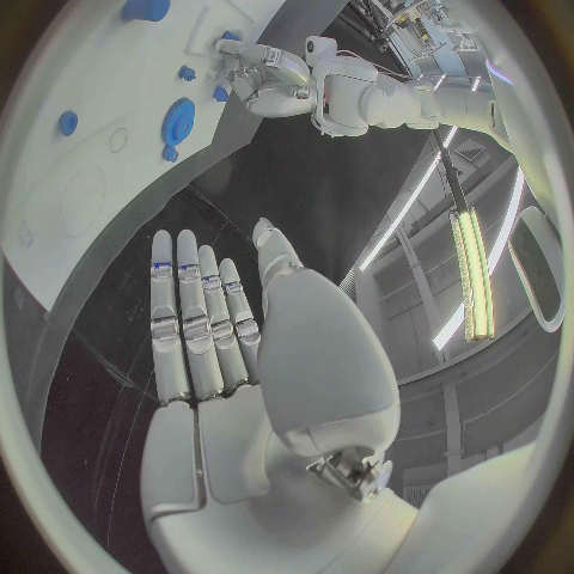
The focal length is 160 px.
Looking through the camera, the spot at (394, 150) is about 0.920 meters away.
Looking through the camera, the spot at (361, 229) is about 1.228 meters away.
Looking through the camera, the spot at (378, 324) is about 2.175 meters away.
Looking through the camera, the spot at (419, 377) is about 1.278 meters away.
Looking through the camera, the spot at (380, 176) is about 1.019 meters away.
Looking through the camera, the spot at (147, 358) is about 0.536 meters away.
